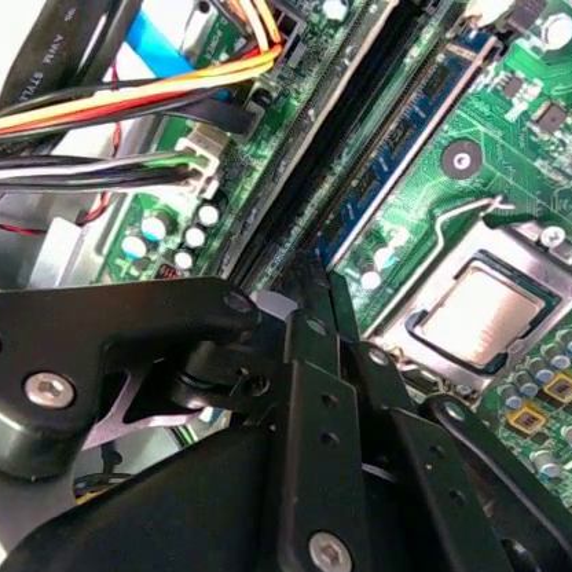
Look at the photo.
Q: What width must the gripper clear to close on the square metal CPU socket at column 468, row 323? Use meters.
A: 0.055m
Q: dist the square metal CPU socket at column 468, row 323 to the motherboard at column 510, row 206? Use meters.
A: 0.041m
